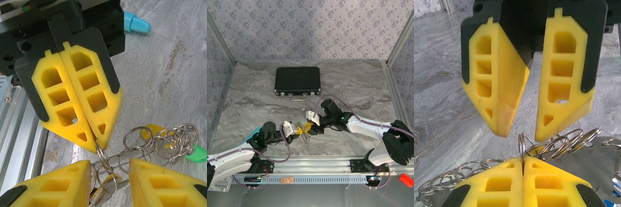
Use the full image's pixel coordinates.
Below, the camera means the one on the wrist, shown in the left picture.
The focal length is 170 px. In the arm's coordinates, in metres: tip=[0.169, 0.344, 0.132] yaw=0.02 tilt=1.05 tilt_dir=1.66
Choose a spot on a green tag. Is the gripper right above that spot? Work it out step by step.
Green tag: at (198, 154)
Going straight down, the gripper lands at: (123, 193)
Gap right in the picture: about 0.086 m
Gap up in the picture: about 0.033 m
Picture right, in the arm's axes = (cos(yaw), sin(yaw)) = (cos(0.02), sin(0.02)) = (1.000, 0.020)
Picture up, in the arm's axes = (-sin(yaw), cos(yaw)) = (-0.020, 1.000)
Move = gap right * picture right + gap up * picture up = 0.086 * (1.000, 0.020) + 0.033 * (-0.020, 1.000) = (0.085, 0.035) m
Goal = tip + move = (0.169, 0.344) + (0.085, 0.035) = (0.254, 0.379) m
Length of the move = sqrt(0.085^2 + 0.035^2) = 0.092 m
Lined up (within 0.02 m)? 0.092 >= 0.02, so no
